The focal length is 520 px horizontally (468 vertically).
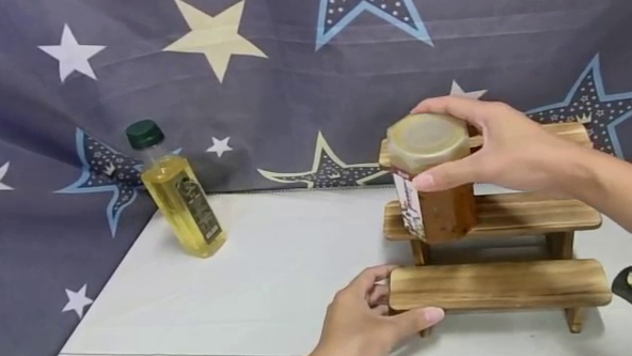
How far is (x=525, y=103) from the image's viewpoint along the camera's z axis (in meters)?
0.562

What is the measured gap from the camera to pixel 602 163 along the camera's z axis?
0.305m

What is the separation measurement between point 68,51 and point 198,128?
17.1cm

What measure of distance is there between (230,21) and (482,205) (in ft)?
1.149

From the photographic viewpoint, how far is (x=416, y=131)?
0.407 m

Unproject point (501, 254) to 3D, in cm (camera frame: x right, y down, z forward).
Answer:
(20.3, 9.4, 55.0)

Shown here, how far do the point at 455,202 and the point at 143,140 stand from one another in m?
0.335

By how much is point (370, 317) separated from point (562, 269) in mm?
184

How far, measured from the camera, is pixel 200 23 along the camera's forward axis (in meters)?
0.579

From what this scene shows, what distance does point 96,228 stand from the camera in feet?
2.268

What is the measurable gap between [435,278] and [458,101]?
0.193 meters

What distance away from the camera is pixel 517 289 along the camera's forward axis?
452 millimetres

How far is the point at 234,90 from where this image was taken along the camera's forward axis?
25.18 inches

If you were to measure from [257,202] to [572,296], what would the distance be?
1.444ft

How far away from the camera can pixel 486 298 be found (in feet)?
1.486

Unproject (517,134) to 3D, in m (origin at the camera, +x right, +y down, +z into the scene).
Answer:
(0.139, -0.033, 0.340)

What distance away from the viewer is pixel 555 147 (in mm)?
322

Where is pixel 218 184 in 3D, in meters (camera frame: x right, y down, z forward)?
(-0.133, 0.009, 0.746)
